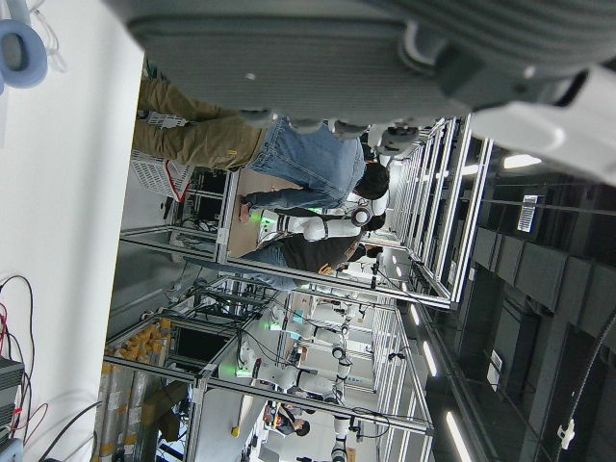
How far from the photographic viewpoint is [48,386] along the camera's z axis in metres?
0.97

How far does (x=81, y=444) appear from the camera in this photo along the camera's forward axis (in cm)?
107.8

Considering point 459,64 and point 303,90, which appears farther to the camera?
point 303,90

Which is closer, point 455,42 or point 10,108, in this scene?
point 455,42

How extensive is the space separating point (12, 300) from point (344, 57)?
100.6cm

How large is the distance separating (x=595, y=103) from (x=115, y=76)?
3.493 feet

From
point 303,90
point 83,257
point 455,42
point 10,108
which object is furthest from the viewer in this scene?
point 83,257

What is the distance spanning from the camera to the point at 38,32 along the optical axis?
81.8cm

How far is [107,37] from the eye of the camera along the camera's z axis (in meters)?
0.95

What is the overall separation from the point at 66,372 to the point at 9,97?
1.964ft

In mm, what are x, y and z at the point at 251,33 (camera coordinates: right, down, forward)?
(-12, -40, 91)

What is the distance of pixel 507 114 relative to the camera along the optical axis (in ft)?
0.33

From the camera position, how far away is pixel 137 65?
103.9 centimetres

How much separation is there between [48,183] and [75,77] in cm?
22.3

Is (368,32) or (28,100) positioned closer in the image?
(368,32)

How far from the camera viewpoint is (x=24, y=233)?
0.88 meters

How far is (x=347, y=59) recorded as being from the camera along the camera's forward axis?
0.09 metres

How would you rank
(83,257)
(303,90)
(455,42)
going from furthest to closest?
1. (83,257)
2. (303,90)
3. (455,42)

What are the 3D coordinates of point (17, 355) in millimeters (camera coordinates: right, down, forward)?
(-597, 259, 908)

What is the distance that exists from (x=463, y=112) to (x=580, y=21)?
1.49 inches

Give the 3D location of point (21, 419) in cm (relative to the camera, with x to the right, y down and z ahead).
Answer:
(-60.6, 40.0, 93.2)

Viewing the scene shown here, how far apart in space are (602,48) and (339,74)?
0.163 ft

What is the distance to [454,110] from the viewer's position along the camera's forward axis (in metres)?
0.11
